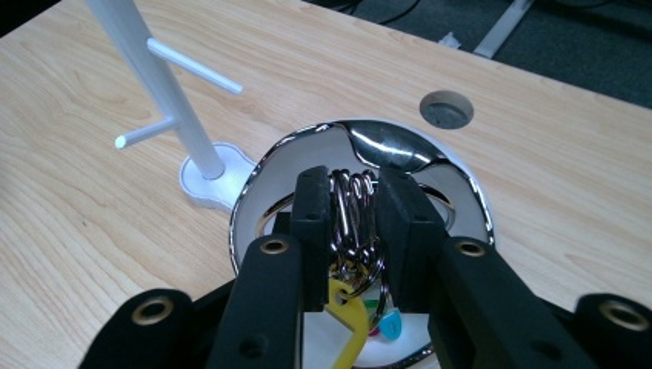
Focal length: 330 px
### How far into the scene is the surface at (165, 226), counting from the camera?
27.6 centimeters

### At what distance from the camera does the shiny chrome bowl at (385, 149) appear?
15.8 centimeters

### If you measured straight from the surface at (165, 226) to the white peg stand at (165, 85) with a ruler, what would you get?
12.7 centimeters

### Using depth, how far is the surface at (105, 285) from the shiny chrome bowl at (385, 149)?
23.9 centimeters

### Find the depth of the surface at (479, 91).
32.3 centimeters

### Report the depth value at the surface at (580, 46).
123.6 centimeters

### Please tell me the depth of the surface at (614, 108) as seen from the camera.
29.9 centimeters

